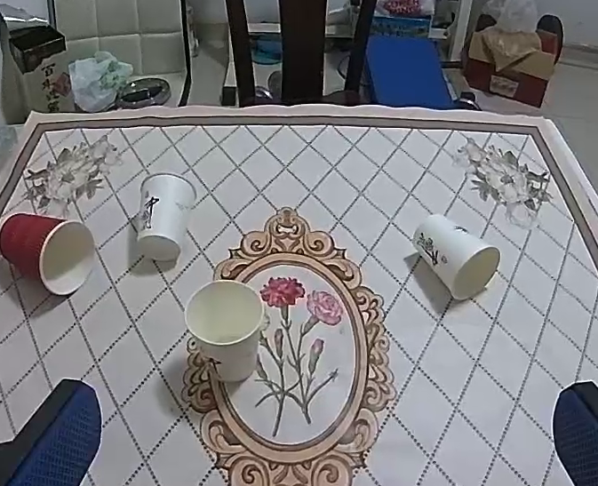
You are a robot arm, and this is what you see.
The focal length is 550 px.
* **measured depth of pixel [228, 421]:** 504 mm
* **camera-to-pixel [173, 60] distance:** 1489 mm
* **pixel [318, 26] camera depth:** 1344 mm
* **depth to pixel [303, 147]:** 791 mm
